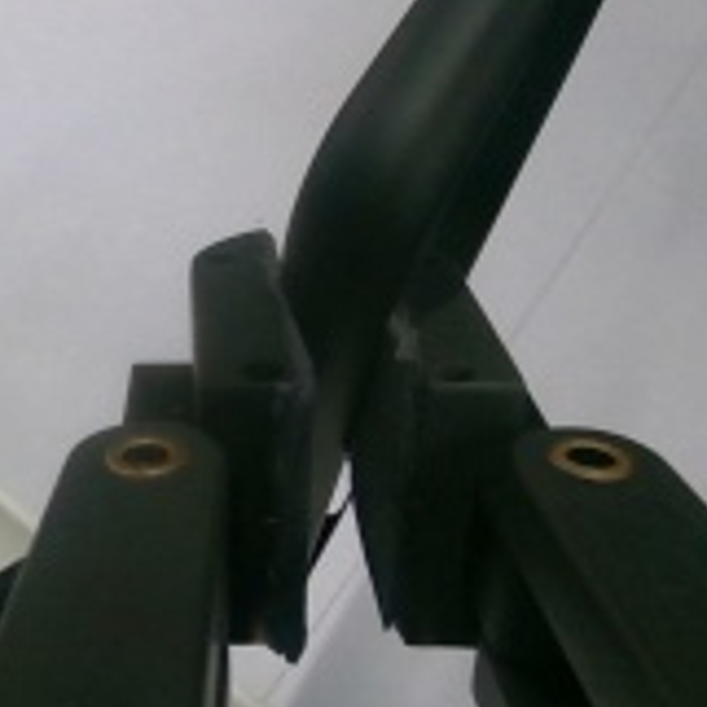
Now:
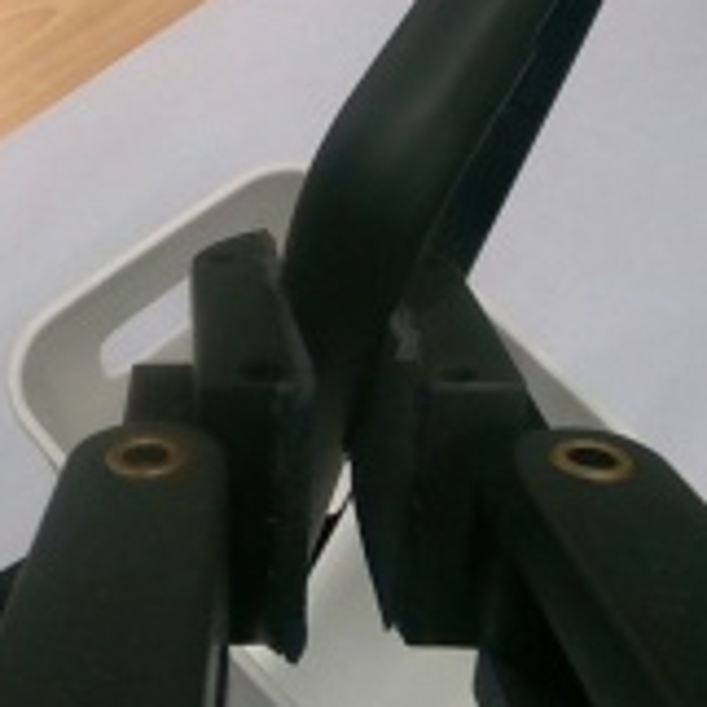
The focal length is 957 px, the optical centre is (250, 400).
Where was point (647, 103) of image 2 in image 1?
[188, 183]
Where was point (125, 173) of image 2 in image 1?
out of view
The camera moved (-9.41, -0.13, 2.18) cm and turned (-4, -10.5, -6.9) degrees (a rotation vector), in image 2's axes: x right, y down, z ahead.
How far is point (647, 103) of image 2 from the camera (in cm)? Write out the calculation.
Same point in image 1: (188, 183)
Lens distortion: small
With the camera's turn undone = (188, 183) rotated by (4, 10.5, 6.9) degrees = (396, 114)
Shift in x = 396 - 647 = -251 px
Pixels from centre = 396 - 250 = 146 px
Depth = (focal length * move right - pixels from centre * move ahead) / shift = (957 * (-9.41) - 146 * 2.18) / (-251) = (-9005.37 - 318.28) / (-251) = -9323.65 / (-251) = 37.1 cm
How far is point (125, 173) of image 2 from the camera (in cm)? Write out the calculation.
Same point in image 1: out of view, so can't triangulate
Depth ~ 34.7 cm
